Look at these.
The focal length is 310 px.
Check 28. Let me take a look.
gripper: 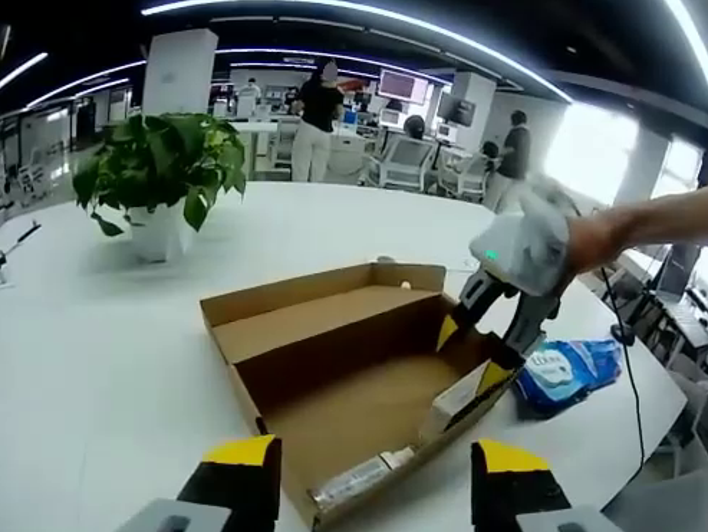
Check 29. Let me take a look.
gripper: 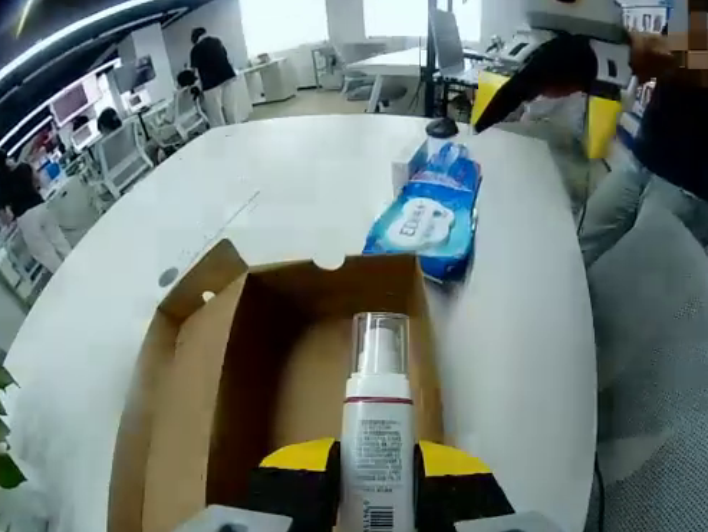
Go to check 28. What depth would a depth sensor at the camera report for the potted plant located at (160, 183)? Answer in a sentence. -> The camera's distance to the potted plant located at (160, 183) comes out to 0.4 metres.
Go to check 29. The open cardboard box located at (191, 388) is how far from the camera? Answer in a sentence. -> The camera sees the open cardboard box located at (191, 388) at a depth of 0.2 metres.
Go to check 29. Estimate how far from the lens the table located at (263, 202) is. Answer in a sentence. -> The z-distance from the camera to the table located at (263, 202) is 0.5 metres.
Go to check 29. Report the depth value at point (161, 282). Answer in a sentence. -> The camera sees point (161, 282) at a depth of 0.4 metres.
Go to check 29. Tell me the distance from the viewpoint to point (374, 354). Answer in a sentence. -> Point (374, 354) has a depth from the camera of 0.1 metres.
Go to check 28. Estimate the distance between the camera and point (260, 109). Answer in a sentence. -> The depth at point (260, 109) is 4.6 metres.
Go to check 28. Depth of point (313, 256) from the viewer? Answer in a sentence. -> Point (313, 256) is at a depth of 0.6 metres.
